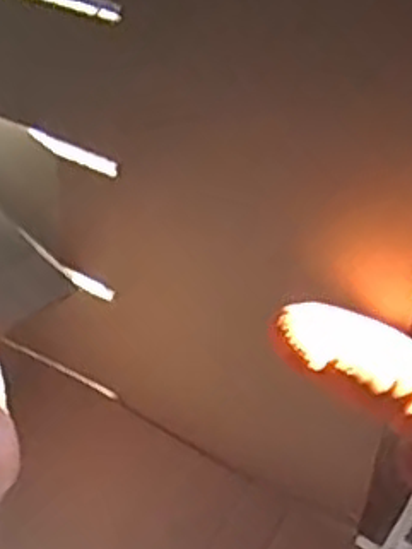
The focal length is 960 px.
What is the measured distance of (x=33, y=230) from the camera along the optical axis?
344 mm

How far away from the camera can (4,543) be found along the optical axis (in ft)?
1.12

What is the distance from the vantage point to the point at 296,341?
255 millimetres

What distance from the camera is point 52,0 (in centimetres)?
27.7

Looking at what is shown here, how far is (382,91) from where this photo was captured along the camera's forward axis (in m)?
0.23

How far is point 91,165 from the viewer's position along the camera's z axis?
29.9 cm

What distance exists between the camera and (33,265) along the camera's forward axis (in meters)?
0.34

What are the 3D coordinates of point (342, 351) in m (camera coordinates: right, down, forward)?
(0.036, 0.020, 0.253)

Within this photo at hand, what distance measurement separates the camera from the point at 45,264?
1.110ft

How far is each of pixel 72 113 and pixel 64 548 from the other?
0.15 meters

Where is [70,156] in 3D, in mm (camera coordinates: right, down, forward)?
(-43, -37, 303)

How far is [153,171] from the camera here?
288 millimetres

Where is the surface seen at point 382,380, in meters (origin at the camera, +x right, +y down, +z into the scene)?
(0.045, 0.027, 0.249)
